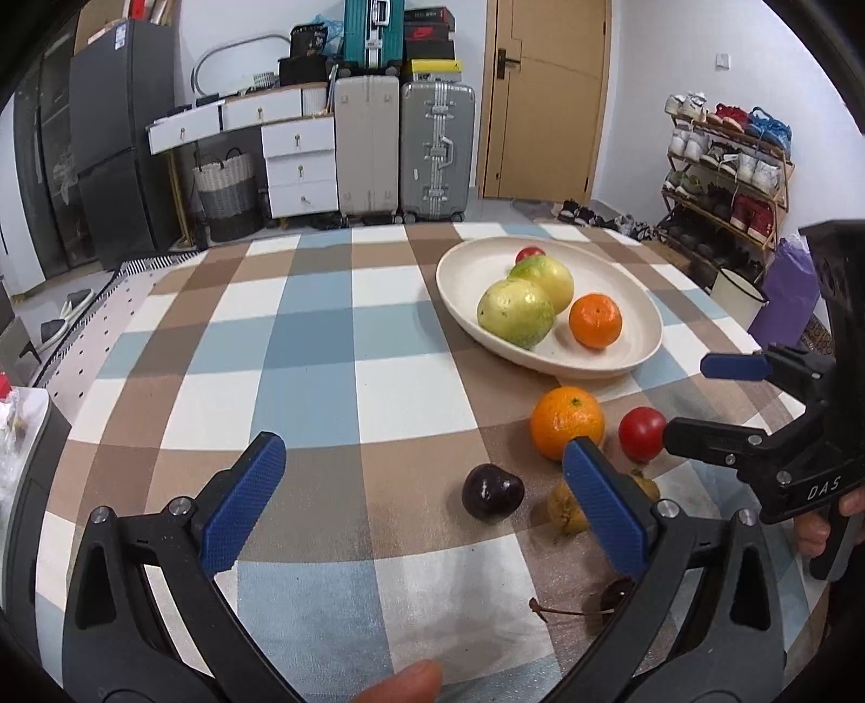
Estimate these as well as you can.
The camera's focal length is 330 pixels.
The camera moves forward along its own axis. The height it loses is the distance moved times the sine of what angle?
42°.
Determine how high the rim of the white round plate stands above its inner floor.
2.5 cm.
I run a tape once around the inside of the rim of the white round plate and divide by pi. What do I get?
19.1 cm.
